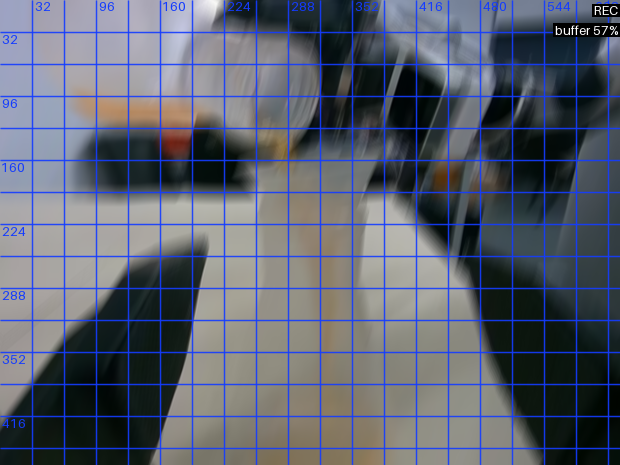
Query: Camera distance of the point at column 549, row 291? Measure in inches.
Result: 3 inches
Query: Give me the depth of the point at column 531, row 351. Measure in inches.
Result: 3 inches
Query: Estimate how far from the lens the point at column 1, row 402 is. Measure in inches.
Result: 8 inches
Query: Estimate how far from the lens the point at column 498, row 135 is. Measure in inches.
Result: 12 inches
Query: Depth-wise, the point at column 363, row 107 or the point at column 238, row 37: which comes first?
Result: the point at column 238, row 37
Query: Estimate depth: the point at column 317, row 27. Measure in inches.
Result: 7 inches
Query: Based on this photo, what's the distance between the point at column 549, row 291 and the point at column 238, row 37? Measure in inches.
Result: 6 inches
